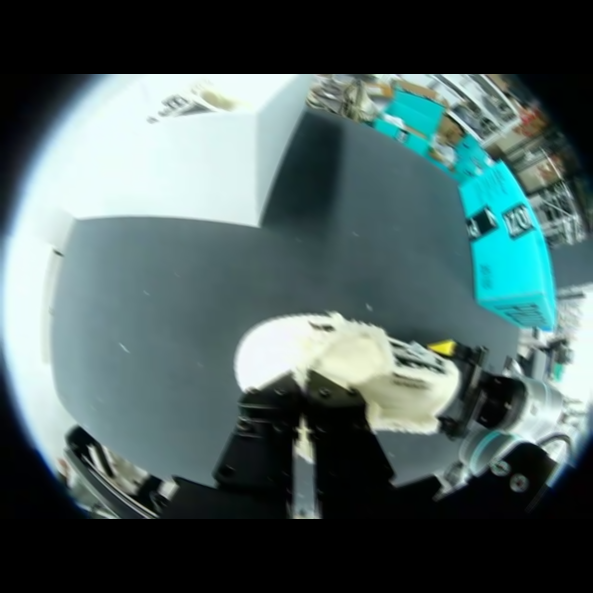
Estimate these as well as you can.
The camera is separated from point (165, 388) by 16.3cm.
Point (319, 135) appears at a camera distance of 23.1cm.
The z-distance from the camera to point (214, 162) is 9.7cm.
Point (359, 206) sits 22.7cm from the camera.
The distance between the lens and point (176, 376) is 16.8cm.
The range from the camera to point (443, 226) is 25.8cm.
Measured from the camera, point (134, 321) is 16.3cm away.
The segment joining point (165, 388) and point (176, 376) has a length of 2.4cm.
